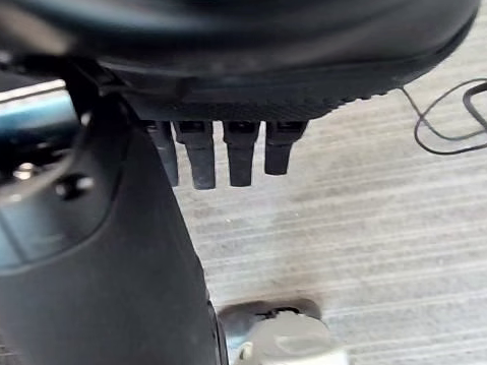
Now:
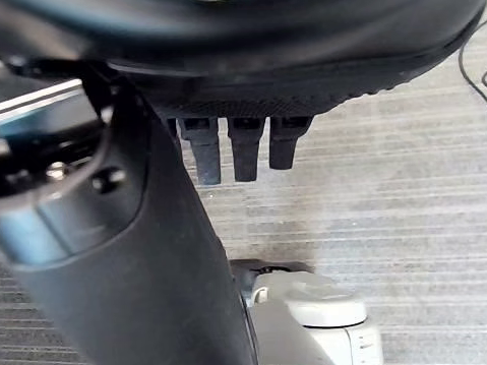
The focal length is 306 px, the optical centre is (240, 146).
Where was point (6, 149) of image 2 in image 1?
moved
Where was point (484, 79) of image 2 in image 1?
hidden
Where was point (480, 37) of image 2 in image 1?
hidden
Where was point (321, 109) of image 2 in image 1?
on the gripper
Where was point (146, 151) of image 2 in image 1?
on the gripper
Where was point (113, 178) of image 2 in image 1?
moved
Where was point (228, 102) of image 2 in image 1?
on the gripper
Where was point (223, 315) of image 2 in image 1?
on the gripper
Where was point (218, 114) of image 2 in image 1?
on the gripper
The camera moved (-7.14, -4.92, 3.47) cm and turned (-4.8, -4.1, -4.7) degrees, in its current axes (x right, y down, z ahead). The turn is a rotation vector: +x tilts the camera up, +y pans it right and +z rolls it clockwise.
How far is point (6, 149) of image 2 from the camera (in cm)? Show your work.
Match in image 1: it moved, so can't triangulate
Depth ≈ 5.4 cm
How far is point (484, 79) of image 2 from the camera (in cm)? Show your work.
Match in image 1: hidden, so can't triangulate
Depth ≈ 57.8 cm
